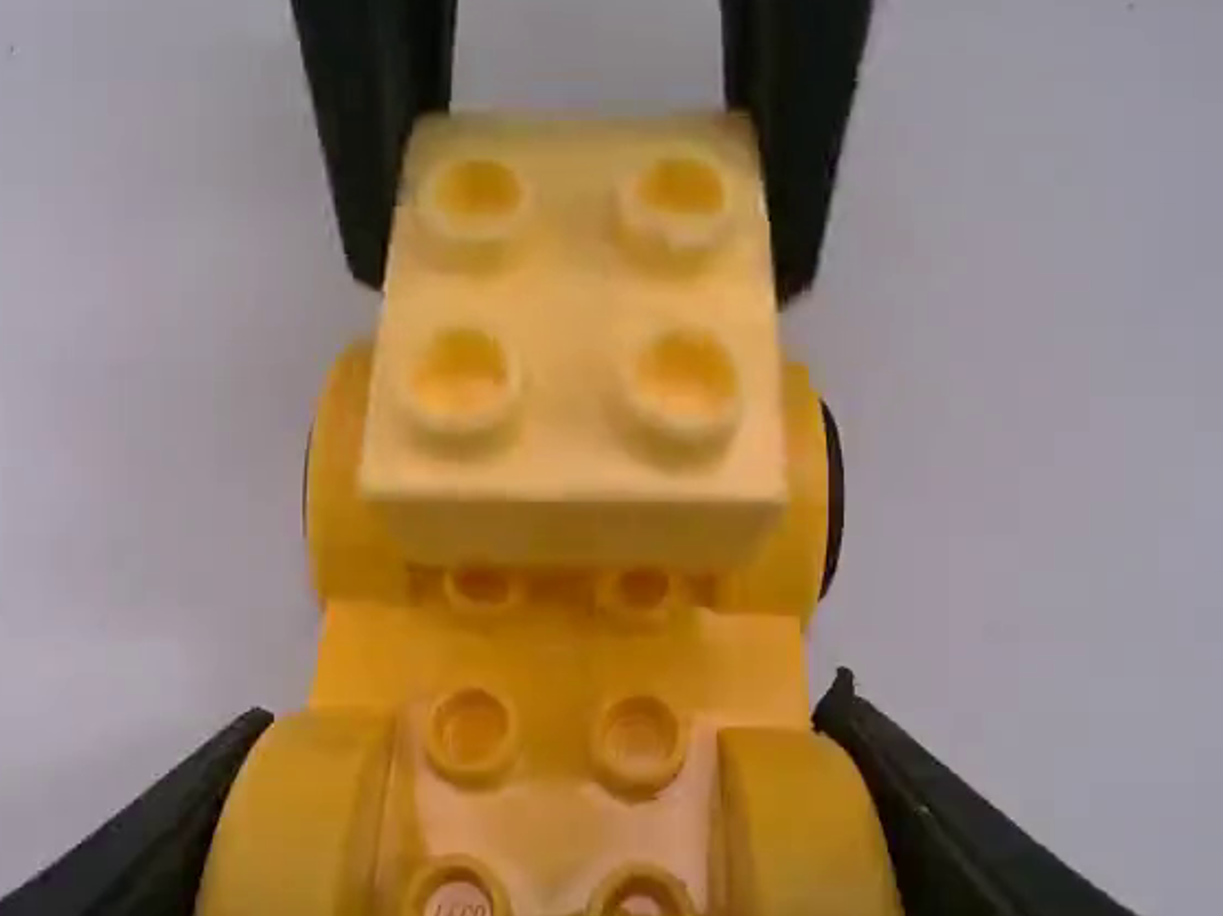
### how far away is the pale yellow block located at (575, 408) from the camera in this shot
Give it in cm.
Approx. 6.5 centimetres.

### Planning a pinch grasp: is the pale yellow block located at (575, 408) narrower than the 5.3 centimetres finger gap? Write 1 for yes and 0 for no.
1

